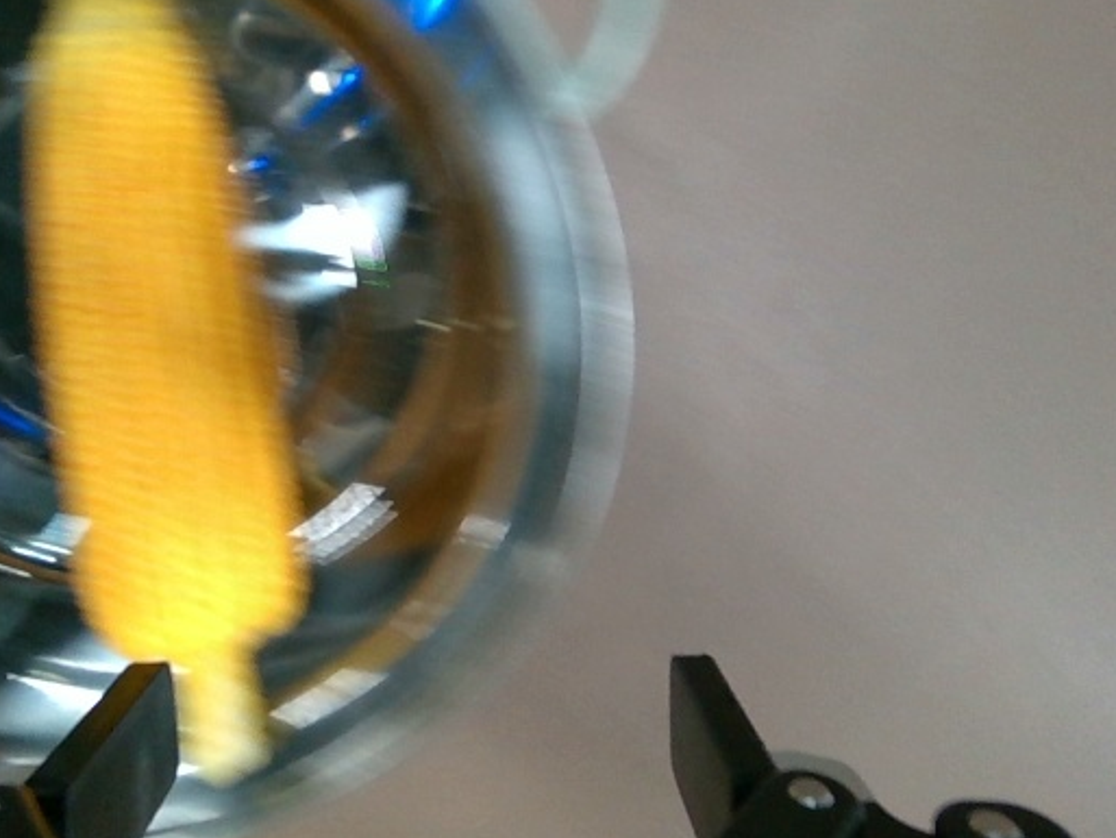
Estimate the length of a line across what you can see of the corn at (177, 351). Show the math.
Actual size ~ 6.0 cm
Opposite edges: (45, 371), (270, 337)
Size in the image = sqrt((270 - 45)**2 + (371 - 337)**2) = 228 px
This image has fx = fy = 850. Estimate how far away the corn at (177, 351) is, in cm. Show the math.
Distance = focal length * actual size / size in the image = 850 * 6.0 / 228 = 22.4 cm
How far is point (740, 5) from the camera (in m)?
0.291
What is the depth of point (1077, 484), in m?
0.375
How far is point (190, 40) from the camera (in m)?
0.220
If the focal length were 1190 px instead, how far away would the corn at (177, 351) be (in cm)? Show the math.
Distance = focal length * actual size / size in the image = 1190 * 6.0 / 228 = 31.3 cm
